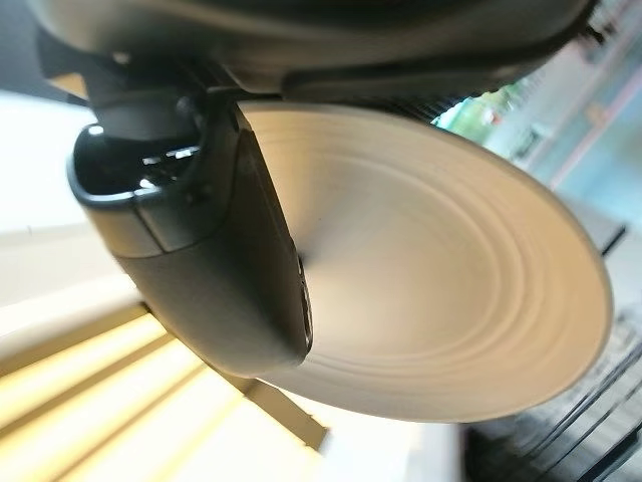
(1) How far away from the viewer does pixel (x=457, y=308) sit? (Unit: cm) No need to be exact. Write numbers in words.
Solution: Thirteen centimetres
(2) which is nearer, pixel (x=392, y=357) or pixel (x=457, y=288)
Solution: Pixel (x=457, y=288)
(3) Nearer to camera: pixel (x=416, y=186), or pixel (x=233, y=252)?
Solution: Pixel (x=233, y=252)
